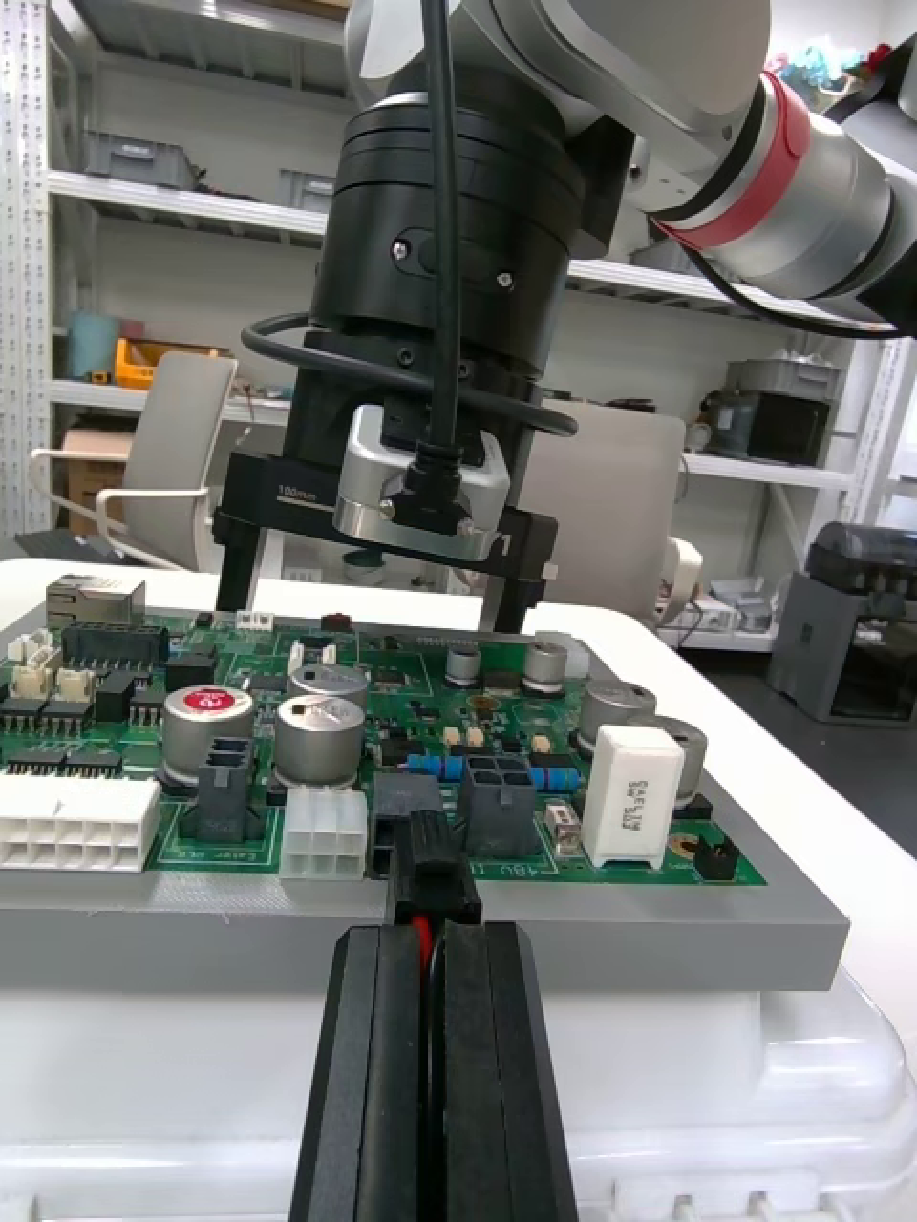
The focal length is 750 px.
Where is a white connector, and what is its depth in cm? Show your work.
Position in the image: (323, 831)
Opposite edges: (283, 831), (367, 835)
Span in the image = √((367 − 283)² + (835 − 831)²) = 84 px
True span ≈ 1.4 cm
Depth = focal length × true span ÷ span in the image = 750 × 1.4 ÷ 84 = 12.5 cm
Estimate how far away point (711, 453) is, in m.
2.86
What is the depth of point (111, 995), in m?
0.12
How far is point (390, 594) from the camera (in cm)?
87.1
